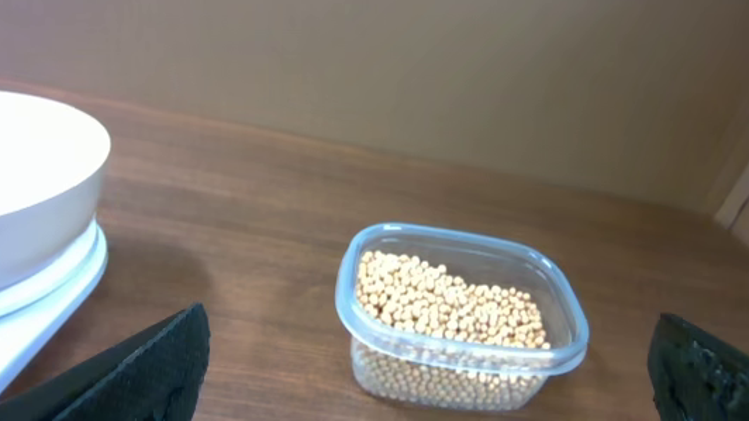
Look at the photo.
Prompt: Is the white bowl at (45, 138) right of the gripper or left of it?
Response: left

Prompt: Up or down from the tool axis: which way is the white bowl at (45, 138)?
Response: down

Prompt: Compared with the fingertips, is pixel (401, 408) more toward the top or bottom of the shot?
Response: bottom

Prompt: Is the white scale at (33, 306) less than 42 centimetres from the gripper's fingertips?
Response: yes

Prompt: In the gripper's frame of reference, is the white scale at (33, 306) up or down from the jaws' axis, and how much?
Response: 110 millimetres down

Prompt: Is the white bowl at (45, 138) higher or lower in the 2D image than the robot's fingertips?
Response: higher

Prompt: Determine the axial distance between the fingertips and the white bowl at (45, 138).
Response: 228 millimetres

